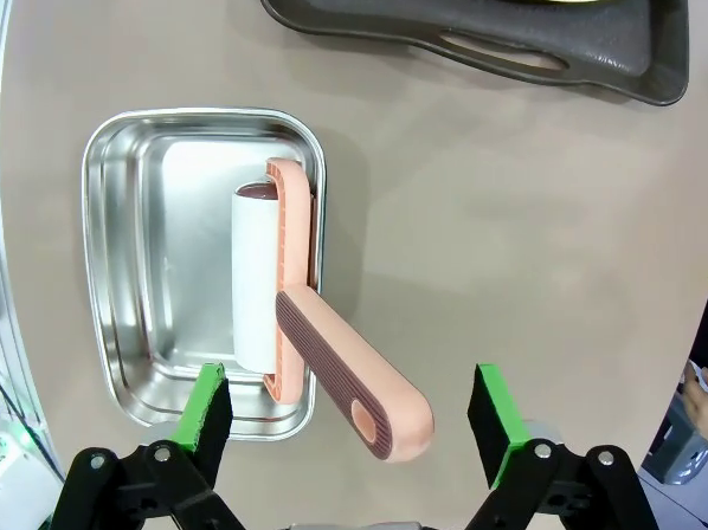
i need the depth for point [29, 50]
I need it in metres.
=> Around 0.209 m.
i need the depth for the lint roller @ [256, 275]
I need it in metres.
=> Around 0.216 m.
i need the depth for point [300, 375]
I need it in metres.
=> Around 0.226 m.
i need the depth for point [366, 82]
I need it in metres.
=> Around 0.238 m.
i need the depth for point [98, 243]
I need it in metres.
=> Around 0.207 m.
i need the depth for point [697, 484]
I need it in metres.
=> Around 1.317 m.
